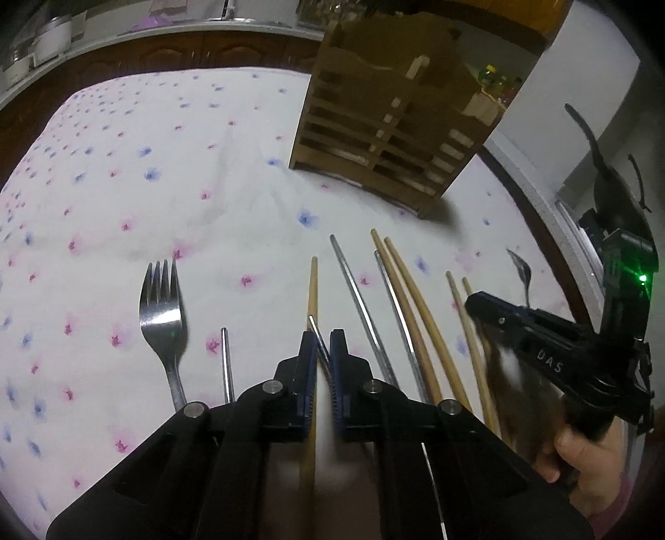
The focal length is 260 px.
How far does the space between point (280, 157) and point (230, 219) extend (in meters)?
0.092

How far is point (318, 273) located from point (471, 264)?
162mm

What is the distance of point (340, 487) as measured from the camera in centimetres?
9.9

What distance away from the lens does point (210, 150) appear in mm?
200

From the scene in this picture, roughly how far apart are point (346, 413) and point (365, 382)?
0.014 meters

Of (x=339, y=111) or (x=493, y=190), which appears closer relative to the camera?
(x=339, y=111)

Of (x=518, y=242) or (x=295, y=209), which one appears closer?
(x=295, y=209)

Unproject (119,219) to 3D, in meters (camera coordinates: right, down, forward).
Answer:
(-0.142, -0.038, 0.138)

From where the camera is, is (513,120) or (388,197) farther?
(513,120)

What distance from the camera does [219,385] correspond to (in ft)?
0.371

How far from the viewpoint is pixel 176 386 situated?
0.105 metres

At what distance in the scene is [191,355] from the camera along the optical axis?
0.116 metres

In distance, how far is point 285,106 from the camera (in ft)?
0.940

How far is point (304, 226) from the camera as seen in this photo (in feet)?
0.602

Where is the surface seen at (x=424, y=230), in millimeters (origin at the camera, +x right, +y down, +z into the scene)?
(98, -40, 226)

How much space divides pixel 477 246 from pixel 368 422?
0.827ft

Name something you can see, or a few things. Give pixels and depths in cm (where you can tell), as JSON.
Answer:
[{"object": "metal chopstick", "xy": [320, 340]}, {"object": "steel fork", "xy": [164, 320], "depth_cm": 11.5}, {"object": "wooden chopstick", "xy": [312, 286], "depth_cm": 15.9}, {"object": "wooden utensil holder", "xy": [386, 121], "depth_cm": 16.7}, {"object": "flowered tablecloth", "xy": [124, 175], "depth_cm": 15.8}]

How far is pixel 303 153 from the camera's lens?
8.06 inches
